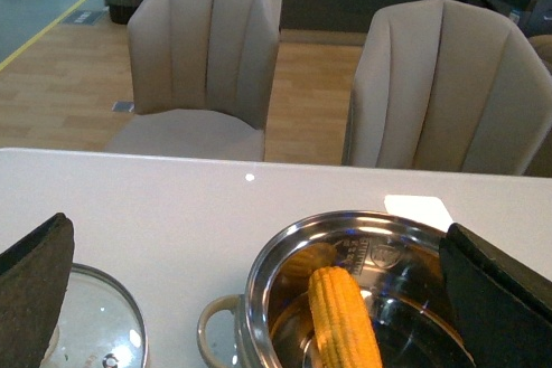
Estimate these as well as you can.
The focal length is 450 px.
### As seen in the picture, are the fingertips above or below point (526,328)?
above

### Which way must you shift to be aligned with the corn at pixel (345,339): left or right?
right

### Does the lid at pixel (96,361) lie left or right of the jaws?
left

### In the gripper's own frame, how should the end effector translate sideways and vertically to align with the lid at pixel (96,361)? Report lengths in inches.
left 5 inches / down 14 inches

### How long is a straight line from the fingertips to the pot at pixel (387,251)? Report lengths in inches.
15 inches

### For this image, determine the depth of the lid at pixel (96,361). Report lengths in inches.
17 inches

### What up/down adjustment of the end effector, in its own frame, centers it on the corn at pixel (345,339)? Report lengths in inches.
down 10 inches

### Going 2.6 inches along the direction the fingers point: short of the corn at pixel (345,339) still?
yes

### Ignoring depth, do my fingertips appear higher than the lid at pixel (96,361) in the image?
yes

